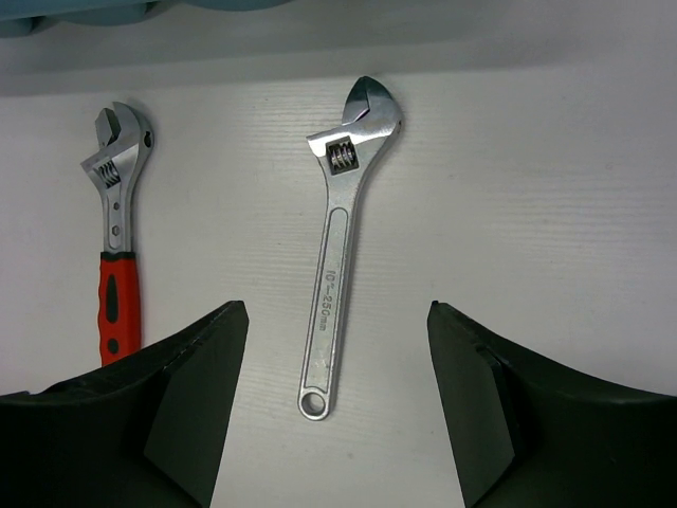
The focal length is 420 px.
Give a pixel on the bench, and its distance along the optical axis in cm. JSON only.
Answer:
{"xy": [550, 212], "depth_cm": 26.0}

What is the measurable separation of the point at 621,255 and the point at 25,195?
1.588ft

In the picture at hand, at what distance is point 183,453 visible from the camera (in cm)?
9.2

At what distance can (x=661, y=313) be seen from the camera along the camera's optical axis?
24.6 cm

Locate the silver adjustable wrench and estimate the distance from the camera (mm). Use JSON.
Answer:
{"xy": [336, 234], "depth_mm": 293}

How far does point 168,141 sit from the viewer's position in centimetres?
33.7

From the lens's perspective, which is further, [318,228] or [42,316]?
[42,316]

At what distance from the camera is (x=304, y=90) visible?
30.3 centimetres

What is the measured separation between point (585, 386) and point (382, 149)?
0.23m

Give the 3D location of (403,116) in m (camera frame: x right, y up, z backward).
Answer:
(0.047, 0.092, -0.284)

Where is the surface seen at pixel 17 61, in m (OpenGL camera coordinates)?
(-0.293, 0.175, -0.380)

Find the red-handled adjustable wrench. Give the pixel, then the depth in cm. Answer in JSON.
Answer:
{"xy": [120, 297], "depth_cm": 34.1}

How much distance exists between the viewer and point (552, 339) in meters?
0.26

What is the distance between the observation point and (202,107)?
0.33m

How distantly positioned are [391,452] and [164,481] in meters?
0.25

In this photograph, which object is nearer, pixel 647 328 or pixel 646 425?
pixel 646 425

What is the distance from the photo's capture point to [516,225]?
0.874 feet

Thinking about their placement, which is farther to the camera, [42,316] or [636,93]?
[42,316]

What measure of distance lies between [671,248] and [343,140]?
210mm

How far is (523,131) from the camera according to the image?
263 millimetres
